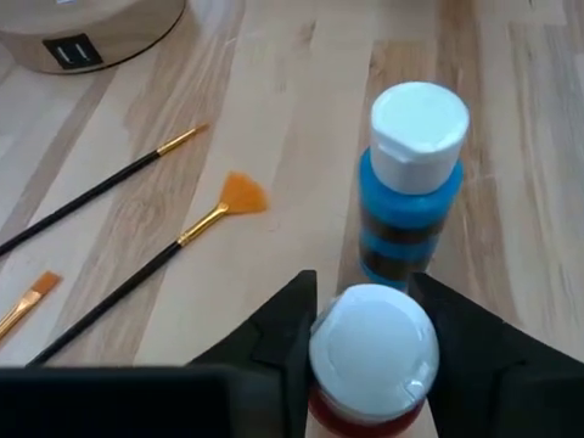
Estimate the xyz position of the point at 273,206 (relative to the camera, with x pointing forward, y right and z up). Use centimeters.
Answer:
(21.6, -1.0, 0.7)

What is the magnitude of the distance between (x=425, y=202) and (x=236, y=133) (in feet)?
0.511

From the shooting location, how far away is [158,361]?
0.604 feet

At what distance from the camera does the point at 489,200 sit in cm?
19.7

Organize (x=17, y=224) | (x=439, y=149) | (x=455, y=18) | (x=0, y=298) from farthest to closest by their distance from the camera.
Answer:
(x=455, y=18)
(x=17, y=224)
(x=0, y=298)
(x=439, y=149)

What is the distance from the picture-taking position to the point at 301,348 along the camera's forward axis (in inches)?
2.90

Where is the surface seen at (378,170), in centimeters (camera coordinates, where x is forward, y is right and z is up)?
(11.6, 2.6, 1.4)

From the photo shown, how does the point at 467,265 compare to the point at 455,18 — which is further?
the point at 455,18

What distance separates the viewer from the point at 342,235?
20.1 centimetres

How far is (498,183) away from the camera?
20.1 cm

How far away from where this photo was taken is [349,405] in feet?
0.235

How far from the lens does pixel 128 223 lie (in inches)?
8.87

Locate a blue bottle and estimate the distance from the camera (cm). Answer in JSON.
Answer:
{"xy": [414, 183], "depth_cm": 11.2}

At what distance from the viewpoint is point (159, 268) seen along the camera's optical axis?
0.684 ft

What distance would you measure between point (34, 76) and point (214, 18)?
13.7 cm

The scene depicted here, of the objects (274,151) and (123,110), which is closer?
(274,151)

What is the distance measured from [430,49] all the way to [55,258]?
0.261 metres

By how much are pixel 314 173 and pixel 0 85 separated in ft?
0.807
